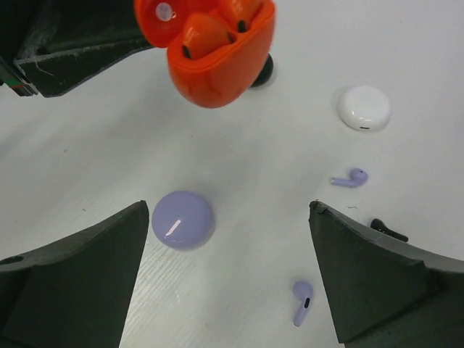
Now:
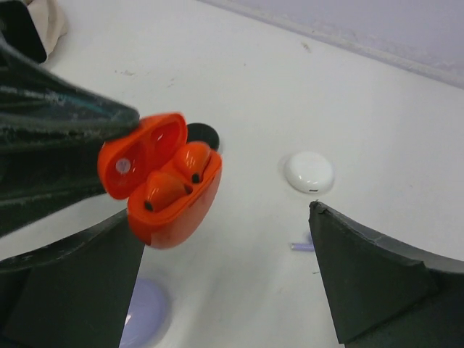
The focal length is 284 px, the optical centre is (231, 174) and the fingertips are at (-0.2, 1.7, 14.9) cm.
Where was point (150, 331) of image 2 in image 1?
[196, 236]
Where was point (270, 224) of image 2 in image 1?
[314, 157]
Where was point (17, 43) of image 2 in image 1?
out of view
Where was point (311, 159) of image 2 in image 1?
[367, 95]
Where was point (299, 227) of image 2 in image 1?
[342, 162]
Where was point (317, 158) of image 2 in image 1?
[374, 94]
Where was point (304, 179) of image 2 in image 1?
[356, 115]
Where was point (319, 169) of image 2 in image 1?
[374, 105]
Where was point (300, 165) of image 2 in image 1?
[355, 101]
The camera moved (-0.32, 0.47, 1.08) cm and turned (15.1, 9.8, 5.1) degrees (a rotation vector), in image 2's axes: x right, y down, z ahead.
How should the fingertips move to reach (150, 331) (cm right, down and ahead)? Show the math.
In image 1: (196, 236)
Lens distortion: small
Corrected for the turn = (196, 236) rotated by (-15.1, -9.8, -5.1) degrees = (149, 331)
Disparity in x = 149 - 150 = -1 px, too small to triangulate
Depth ≈ 19.0 cm
Right of the camera = (x - centre x) * depth / focal length = (150 - 231) * 19.0 / 284 = -5.4 cm
Down from the camera = (y - centre y) * depth / focal length = (331 - 174) * 19.0 / 284 = 10.5 cm
Offset = (right, down, depth) - fingertips = (-5.4, 10.5, 19.0) - (-0.2, 1.7, 14.9) = (-5.2, 8.8, 4.1) cm
Would closing now pinch that exact spot? no
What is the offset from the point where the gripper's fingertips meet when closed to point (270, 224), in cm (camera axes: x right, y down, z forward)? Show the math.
In image 1: (314, 157)
Lens distortion: small
Corrected for the turn = (314, 157) rotated by (-15.1, -9.8, -5.1) degrees = (266, 227)
Disparity in x = 266 - 270 = -4 px, too small to triangulate
Depth ≈ 26.6 cm
Right of the camera = (x - centre x) * depth / focal length = (270 - 231) * 26.6 / 284 = 3.7 cm
Down from the camera = (y - centre y) * depth / focal length = (224 - 174) * 26.6 / 284 = 4.7 cm
Offset = (right, down, depth) - fingertips = (3.7, 4.7, 26.6) - (-0.2, 1.7, 14.9) = (3.9, 3.0, 11.7) cm
Would closing now pinch that exact spot? no
